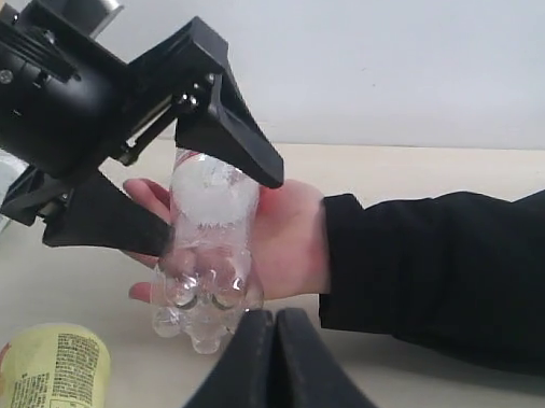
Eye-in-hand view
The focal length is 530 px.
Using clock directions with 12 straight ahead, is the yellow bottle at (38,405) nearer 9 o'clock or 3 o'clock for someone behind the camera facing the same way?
9 o'clock
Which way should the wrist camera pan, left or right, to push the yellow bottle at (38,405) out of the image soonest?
right
